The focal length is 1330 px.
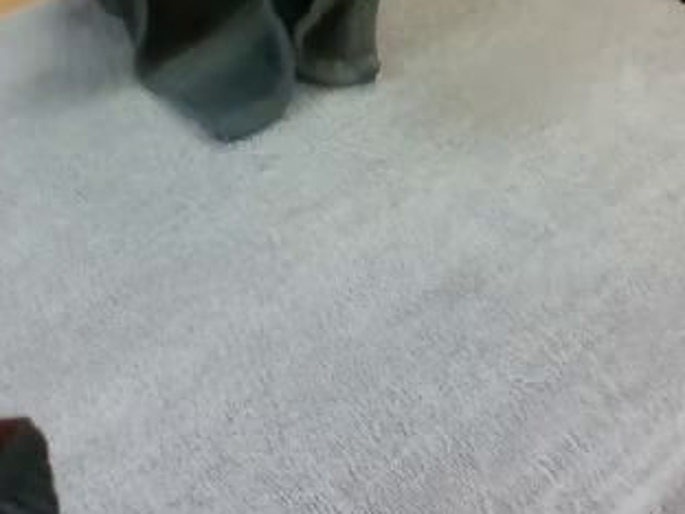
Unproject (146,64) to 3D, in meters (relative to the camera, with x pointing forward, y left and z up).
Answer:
(0.684, 0.101, 0.099)

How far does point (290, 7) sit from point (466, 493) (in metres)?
0.28

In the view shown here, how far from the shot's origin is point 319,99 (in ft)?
2.38

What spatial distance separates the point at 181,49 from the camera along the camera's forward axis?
2.277 feet

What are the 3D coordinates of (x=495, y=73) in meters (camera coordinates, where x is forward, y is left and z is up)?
(0.762, -0.088, 0.105)

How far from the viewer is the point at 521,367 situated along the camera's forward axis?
593 millimetres

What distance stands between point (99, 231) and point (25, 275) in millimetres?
43

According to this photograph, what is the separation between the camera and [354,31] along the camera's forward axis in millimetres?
708

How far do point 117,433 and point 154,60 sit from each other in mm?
223

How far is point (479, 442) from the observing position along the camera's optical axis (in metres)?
0.56

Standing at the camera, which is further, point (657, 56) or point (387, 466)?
point (657, 56)

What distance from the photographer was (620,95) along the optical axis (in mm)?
754

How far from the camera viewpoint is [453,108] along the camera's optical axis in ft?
2.40

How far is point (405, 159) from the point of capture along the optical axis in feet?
2.28

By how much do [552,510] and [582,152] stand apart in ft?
0.78

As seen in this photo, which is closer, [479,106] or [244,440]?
[244,440]

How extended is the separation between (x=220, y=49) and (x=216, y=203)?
0.280 feet

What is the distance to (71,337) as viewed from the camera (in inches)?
23.06

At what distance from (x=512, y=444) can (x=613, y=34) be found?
1.102 ft

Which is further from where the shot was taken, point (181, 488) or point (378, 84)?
point (378, 84)

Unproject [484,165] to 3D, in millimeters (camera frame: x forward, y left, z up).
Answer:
(697, -74, 48)
